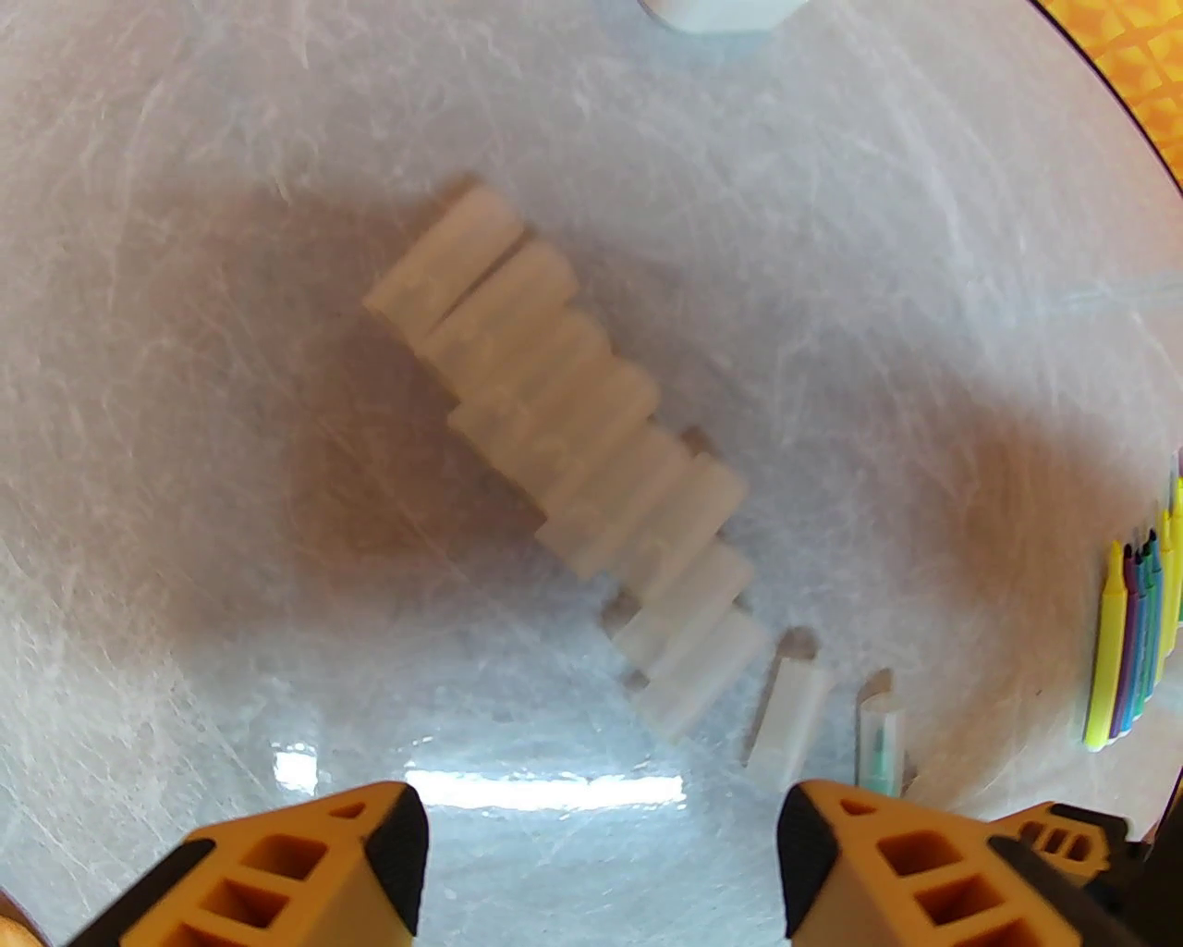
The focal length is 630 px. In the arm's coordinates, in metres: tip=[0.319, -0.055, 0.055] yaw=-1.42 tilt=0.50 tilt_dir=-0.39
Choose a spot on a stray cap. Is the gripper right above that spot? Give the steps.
Stray cap: pixel (791, 707)
Where the gripper would land: (497, 685)
Gap right in the picture ≈ 0.080 m
Gap up in the picture ≈ -0.015 m
Picture right, in the arm's axes = (cos(yaw), sin(yaw)) = (cos(-1.42), sin(-1.42)) = (0.150, -0.989)
Picture up, in the arm's axes = (-sin(yaw), cos(yaw)) = (0.989, 0.150)
Move = gap right * picture right + gap up * picture up = 0.080 * (0.150, -0.989) + (-0.015) * (0.989, 0.150) = (-0.003, -0.081) m
Target = tip + move = (0.319, -0.055) + (-0.003, -0.081) = (0.316, -0.136) m
Distance to move = sqrt((-0.003)^2 + (-0.081)^2) = 0.081 m
Lined up (within 0.02 m)? 0.081 >= 0.02, so no
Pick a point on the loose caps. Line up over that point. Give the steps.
Loose caps: pixel (556, 415)
Where the gripper would land: (497, 685)
Gap right in the picture ≈ 0.012 m
Gap up in the picture ≈ 0.061 m
Picture right, in the arm's axes = (cos(yaw), sin(yaw)) = (cos(-1.42), sin(-1.42)) = (0.150, -0.989)
Picture up, in the arm's axes = (-sin(yaw), cos(yaw)) = (0.989, 0.150)
Move = gap right * picture right + gap up * picture up = 0.012 * (0.150, -0.989) + 0.061 * (0.989, 0.150) = (0.062, -0.003) m
Target = tip + move = (0.319, -0.055) + (0.062, -0.003) = (0.381, -0.058) m
Distance to move = sqrt(0.062^2 + (-0.003)^2) = 0.062 m
Lined up before the move (within 0.02 m)? 0.062 >= 0.02, so no
